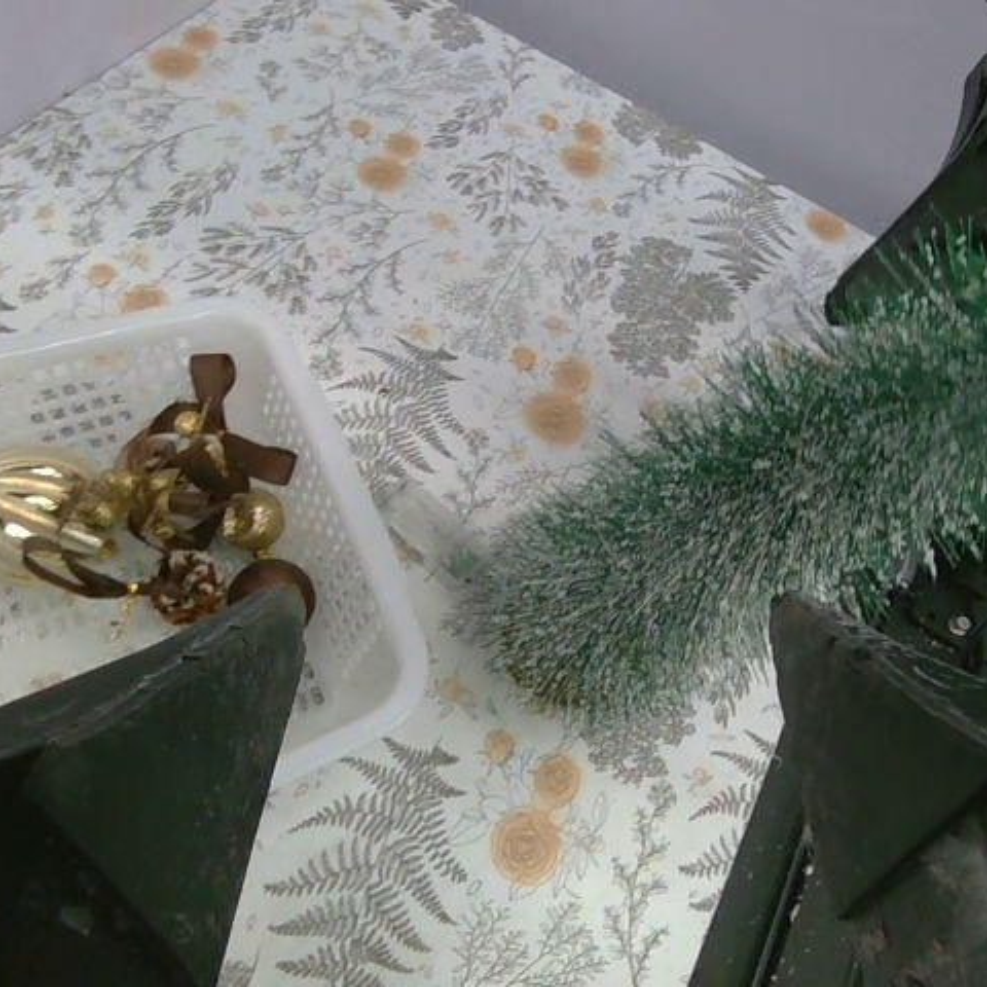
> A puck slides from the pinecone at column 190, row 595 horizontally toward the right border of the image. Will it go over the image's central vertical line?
yes
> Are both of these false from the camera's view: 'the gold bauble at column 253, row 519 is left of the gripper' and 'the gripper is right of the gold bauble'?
no
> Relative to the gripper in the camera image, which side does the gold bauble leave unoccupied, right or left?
right
